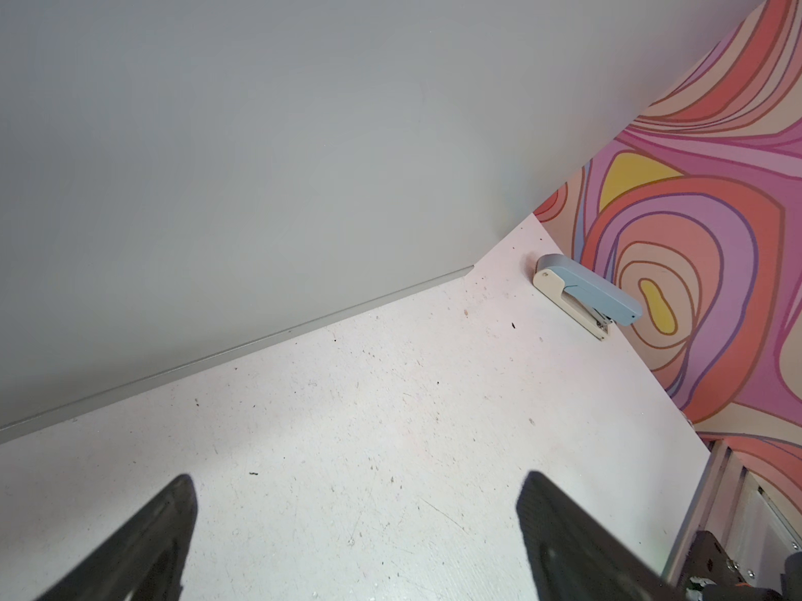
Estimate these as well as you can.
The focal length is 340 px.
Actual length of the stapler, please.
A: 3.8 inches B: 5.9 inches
B: 5.9 inches
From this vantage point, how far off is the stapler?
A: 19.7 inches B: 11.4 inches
A: 19.7 inches
